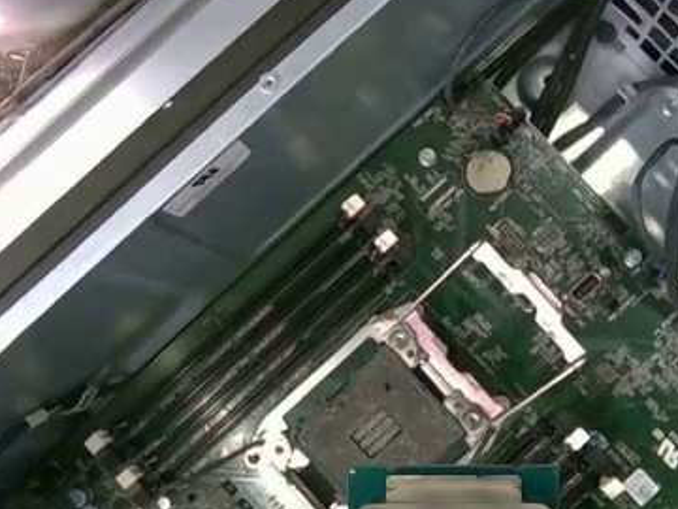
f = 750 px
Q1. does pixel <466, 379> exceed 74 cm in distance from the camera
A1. no

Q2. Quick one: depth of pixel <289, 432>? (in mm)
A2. 324 mm

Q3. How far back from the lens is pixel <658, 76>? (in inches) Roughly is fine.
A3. 13 in

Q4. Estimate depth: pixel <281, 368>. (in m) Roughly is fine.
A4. 0.33 m

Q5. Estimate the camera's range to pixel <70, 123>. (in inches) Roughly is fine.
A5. 15 in

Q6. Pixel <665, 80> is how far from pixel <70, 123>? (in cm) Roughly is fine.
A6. 28 cm

